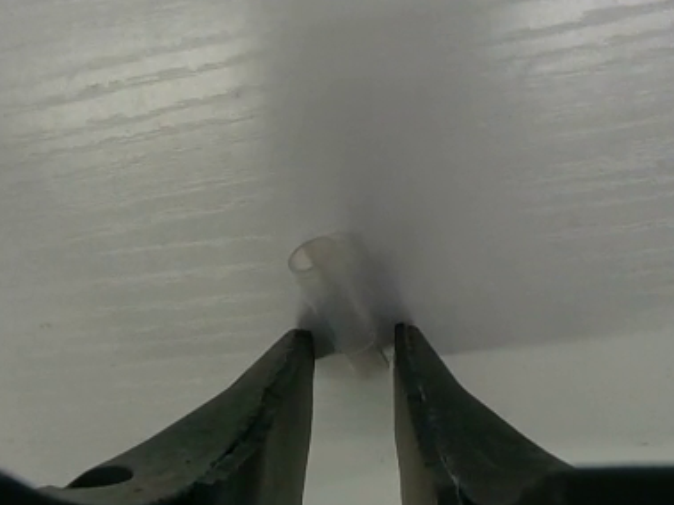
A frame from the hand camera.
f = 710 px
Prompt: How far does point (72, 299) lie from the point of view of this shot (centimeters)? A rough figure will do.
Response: 15cm

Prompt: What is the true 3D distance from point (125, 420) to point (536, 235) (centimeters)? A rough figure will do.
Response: 10cm

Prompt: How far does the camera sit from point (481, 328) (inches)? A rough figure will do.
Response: 6in

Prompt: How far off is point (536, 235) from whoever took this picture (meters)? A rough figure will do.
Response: 0.13m

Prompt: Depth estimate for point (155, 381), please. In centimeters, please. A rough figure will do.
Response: 16cm

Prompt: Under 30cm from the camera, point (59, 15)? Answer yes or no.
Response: yes

